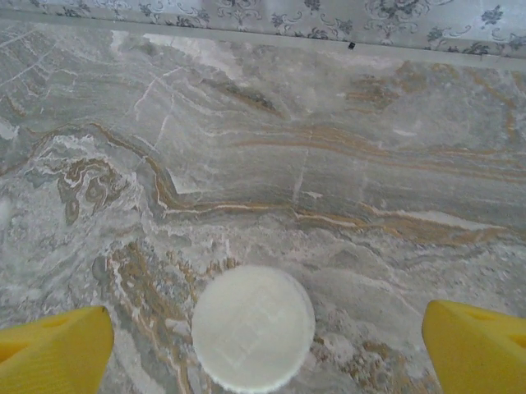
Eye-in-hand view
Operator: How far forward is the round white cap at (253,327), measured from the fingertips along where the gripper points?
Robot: 8 mm
